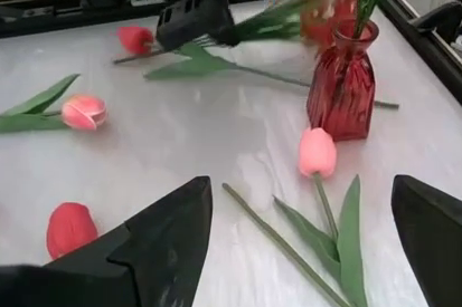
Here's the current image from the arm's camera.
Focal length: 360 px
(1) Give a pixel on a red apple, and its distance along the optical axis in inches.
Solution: This photo doesn't show any red apple.
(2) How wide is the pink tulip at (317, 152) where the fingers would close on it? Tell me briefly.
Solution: Approximately 1.3 inches.
